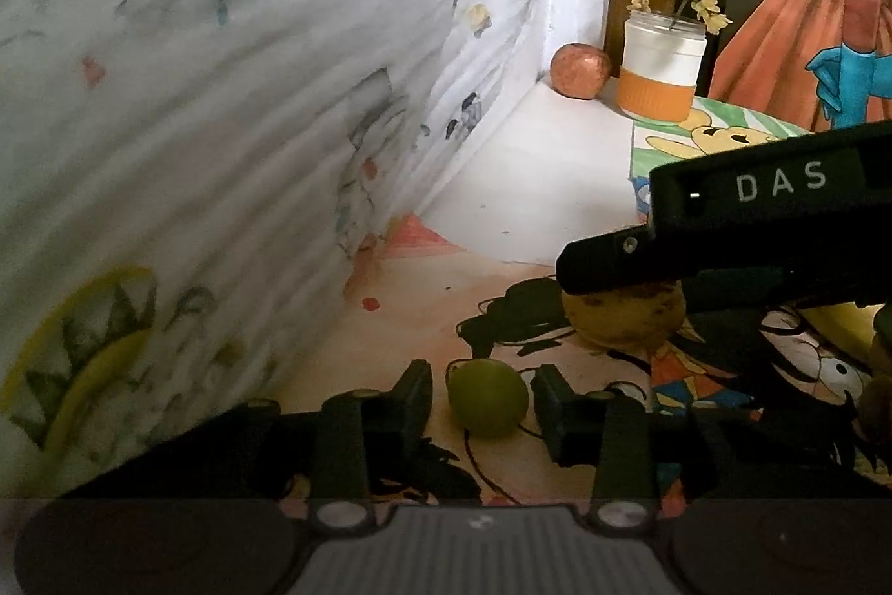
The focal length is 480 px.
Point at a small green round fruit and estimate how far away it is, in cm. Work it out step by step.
Pixel: (486, 390)
Endpoints: (488, 359), (488, 437)
Size in pixels = 437 − 359 = 78 px
Physical size ≈ 2.6 cm
Depth = focal length × physical size ÷ size in pixels = 480 × 2.6 ÷ 78 = 16.0 cm
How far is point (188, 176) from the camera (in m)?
0.074
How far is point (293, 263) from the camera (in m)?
0.119
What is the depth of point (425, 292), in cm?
20.6
